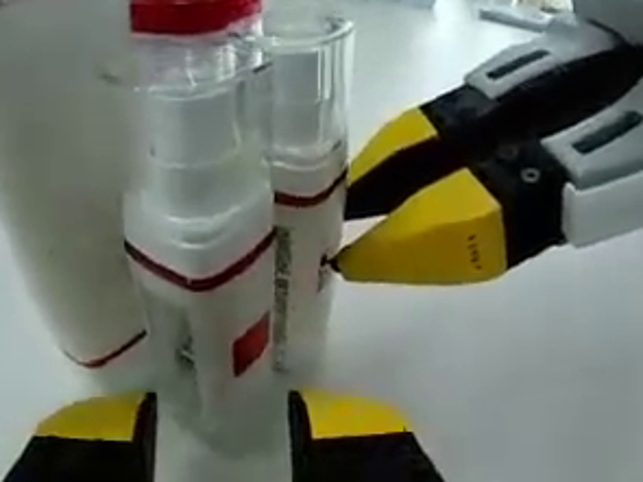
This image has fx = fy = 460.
Estimate depth: pixel [465, 9]. 0.824 metres.
Range to pixel [541, 306]? 0.204 metres.
Give me the depth of pixel [62, 38]. 0.076 metres.
